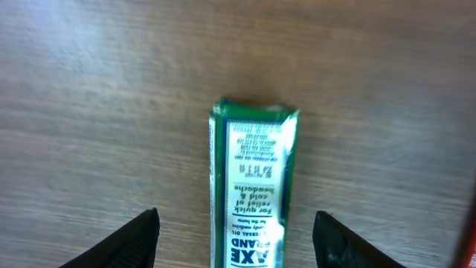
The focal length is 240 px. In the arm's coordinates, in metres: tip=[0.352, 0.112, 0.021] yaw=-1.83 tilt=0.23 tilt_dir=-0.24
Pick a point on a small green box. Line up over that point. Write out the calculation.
Small green box: pixel (252, 178)
Spot straight below the gripper: (235, 216)
Offset right in the picture: about 0.007 m
Offset up in the picture: about 0.016 m
Picture right, in the arm's axes = (cos(yaw), sin(yaw)) = (cos(-1.83), sin(-1.83)) = (-0.256, -0.967)
Picture up, in the arm's axes = (-sin(yaw), cos(yaw)) = (0.967, -0.256)
Move = offset right * picture right + offset up * picture up = 0.007 * (-0.256, -0.967) + 0.016 * (0.967, -0.256) = (0.014, -0.011) m
New position = tip + move = (0.352, 0.112) + (0.014, -0.011) = (0.366, 0.101) m
Distance to move = sqrt(0.014^2 + (-0.011)^2) = 0.018 m
Lined up already (within 0.02 m)? 0.018 < 0.02, so yes
